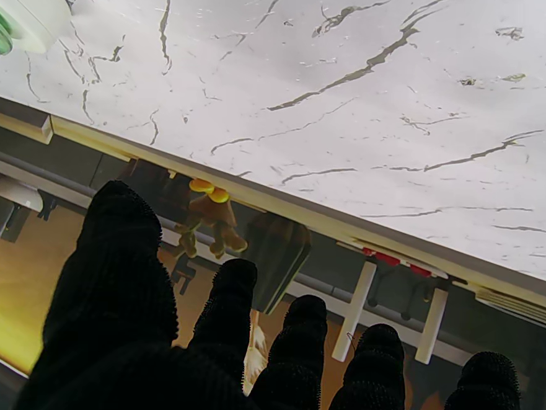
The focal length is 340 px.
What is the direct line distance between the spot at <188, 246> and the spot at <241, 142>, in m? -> 0.432 m.
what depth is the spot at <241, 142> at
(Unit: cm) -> 32.0 cm.
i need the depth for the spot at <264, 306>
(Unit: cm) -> 64.9 cm.
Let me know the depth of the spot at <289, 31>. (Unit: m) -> 0.165 m.
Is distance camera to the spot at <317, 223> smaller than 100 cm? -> Yes.
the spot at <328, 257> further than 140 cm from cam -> No.
